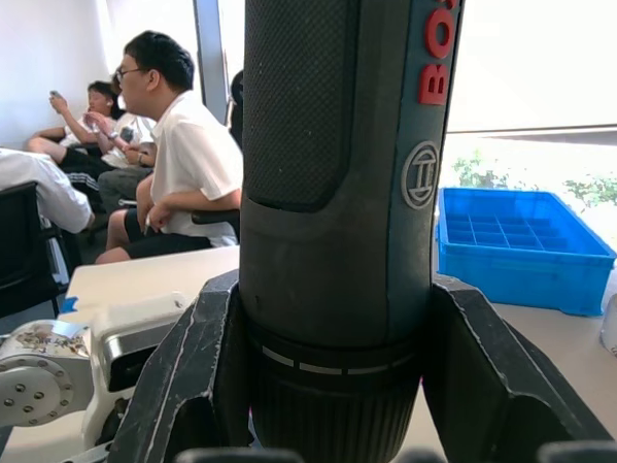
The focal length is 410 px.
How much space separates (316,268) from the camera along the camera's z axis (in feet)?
0.218

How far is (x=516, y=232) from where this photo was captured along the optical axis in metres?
0.660

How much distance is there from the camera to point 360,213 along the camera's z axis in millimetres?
63

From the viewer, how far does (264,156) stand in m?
0.067

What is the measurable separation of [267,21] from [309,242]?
0.035 m

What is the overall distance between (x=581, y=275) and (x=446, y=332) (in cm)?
50.0

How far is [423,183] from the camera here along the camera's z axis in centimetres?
6.6

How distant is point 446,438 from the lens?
73 mm

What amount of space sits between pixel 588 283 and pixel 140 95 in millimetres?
1177

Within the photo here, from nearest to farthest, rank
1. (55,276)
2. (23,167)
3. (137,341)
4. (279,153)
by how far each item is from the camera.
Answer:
(279,153) → (137,341) → (23,167) → (55,276)

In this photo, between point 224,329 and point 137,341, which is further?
point 137,341

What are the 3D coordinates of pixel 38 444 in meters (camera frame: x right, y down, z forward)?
(-0.219, 0.173, 0.320)

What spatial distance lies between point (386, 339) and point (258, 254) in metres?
0.027

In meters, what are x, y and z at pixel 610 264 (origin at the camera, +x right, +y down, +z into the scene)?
(0.345, 0.038, 0.462)

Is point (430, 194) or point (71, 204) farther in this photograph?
point (71, 204)

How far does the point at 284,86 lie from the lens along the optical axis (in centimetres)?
6.2

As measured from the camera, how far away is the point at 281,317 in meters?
0.071

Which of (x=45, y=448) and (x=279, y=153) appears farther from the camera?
(x=45, y=448)

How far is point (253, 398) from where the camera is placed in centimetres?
8.2

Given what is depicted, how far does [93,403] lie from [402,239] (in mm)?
239

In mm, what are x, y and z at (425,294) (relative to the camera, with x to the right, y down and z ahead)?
(22, 12, 75)

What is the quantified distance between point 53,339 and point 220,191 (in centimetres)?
90.9

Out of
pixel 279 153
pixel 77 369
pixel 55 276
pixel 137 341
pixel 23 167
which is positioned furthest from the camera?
pixel 55 276
